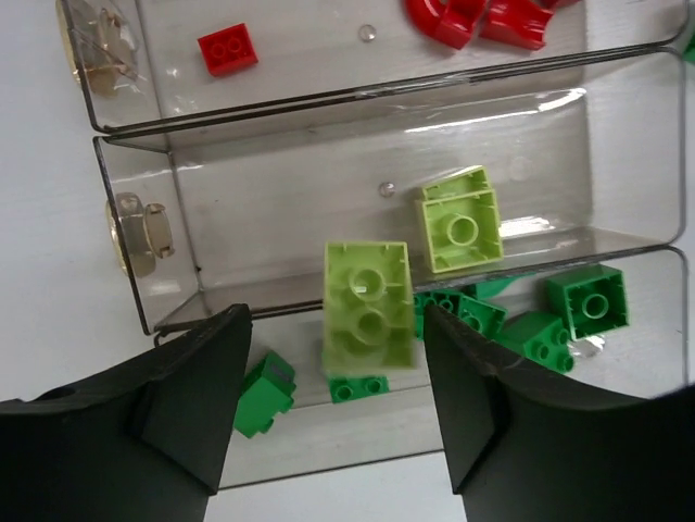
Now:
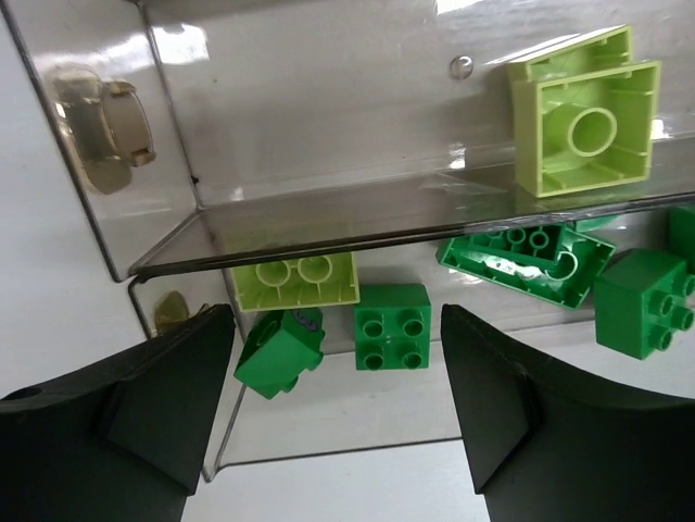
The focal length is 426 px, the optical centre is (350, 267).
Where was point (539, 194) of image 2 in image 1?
[434, 270]
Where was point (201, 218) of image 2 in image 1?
[201, 296]
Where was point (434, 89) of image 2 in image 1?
[370, 204]
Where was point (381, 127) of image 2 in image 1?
[334, 230]
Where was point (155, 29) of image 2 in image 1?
[178, 169]
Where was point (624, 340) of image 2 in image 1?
hidden
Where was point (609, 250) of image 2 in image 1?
[503, 314]
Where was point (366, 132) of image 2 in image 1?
[323, 233]
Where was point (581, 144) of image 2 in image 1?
[458, 238]
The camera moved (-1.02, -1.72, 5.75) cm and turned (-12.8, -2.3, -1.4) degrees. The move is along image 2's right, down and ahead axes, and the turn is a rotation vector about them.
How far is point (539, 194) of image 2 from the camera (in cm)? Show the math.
Same point in image 1: (434, 270)
Lens distortion: small
Without the rotation = (434, 270) rotated by (12.8, 2.3, 1.4) degrees = (455, 175)
Disparity in x = 455 - 539 = -84 px
Pixels from centre = 455 - 350 = 105 px
Depth = (focal length · move right - pixels from centre · move ahead) / disparity = (426 · (-1.02) - 105 · 5.75) / (-84) = (-434.52 - 603.75) / (-84) = -1038.27 / (-84) = 12.4 cm
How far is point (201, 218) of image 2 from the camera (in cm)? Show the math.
Same point in image 1: (201, 296)
Lens distortion: small
Without the rotation = (201, 296) rotated by (12.8, 2.3, 1.4) degrees = (219, 197)
Disparity in y = 197 - 218 = -21 px
Pixels from centre = 197 - 267 = -70 px
Depth = (focal length · move down - pixels from centre · move ahead) / disparity = (426 · (-1.72) - (-70) · 5.75) / (-21) = (-732.72 - (-402.5)) / (-21) = -330.22 / (-21) = 15.7 cm
